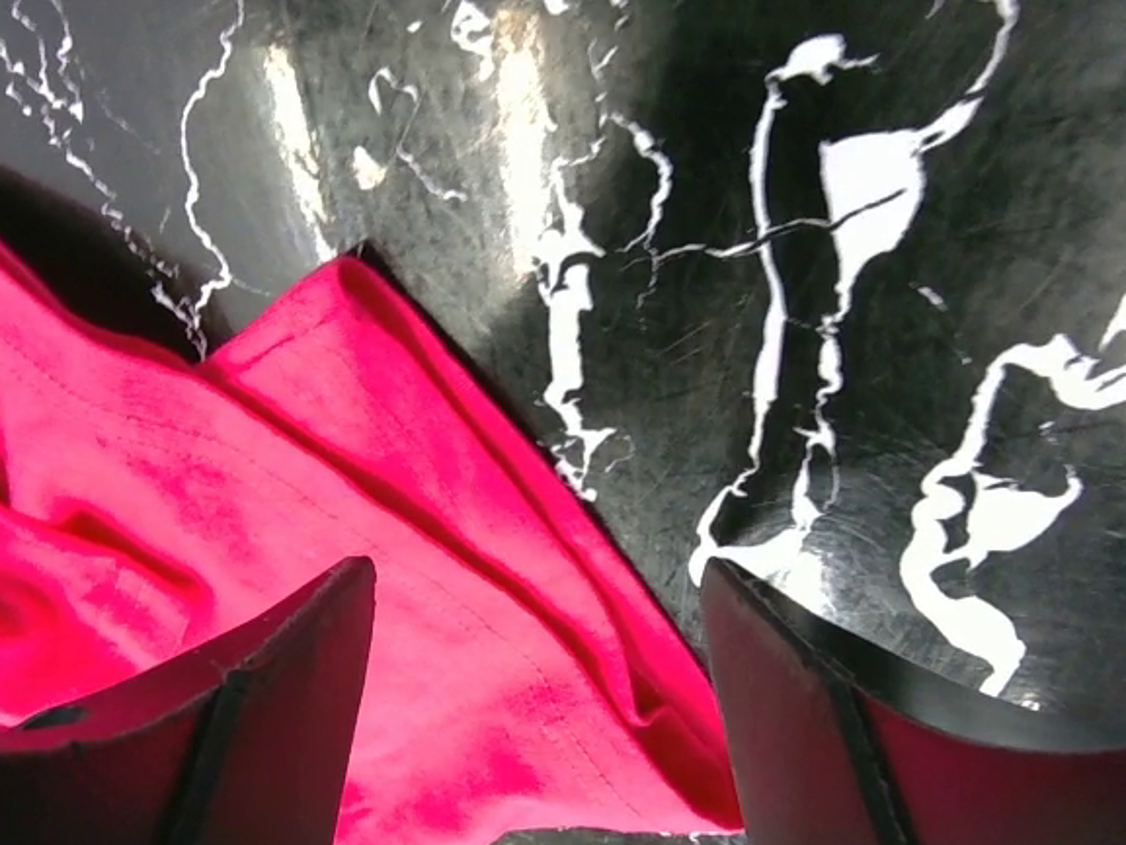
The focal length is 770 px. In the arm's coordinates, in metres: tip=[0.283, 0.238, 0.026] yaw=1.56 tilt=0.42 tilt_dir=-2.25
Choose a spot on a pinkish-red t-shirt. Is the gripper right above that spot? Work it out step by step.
Pinkish-red t-shirt: at (401, 547)
Spot straight below the gripper: (554, 540)
Gap right in the picture ≈ -0.034 m
Gap up in the picture ≈ -0.007 m
Picture right, in the arm's axes = (cos(yaw), sin(yaw)) = (cos(1.56), sin(1.56)) = (0.011, 1.000)
Picture up, in the arm's axes = (-sin(yaw), cos(yaw)) = (-1.000, 0.011)
Move = gap right × picture right + gap up × picture up = -0.034 × (0.011, 1.000) + (-0.007) × (-1.000, 0.011) = (0.007, -0.034) m
Target = tip + move = (0.283, 0.238) + (0.007, -0.034) = (0.290, 0.204) m
Length of the move = √(0.007² + (-0.034)²) = 0.035 m
Lined up (within 0.02 m)? 0.035 ≥ 0.02, so no
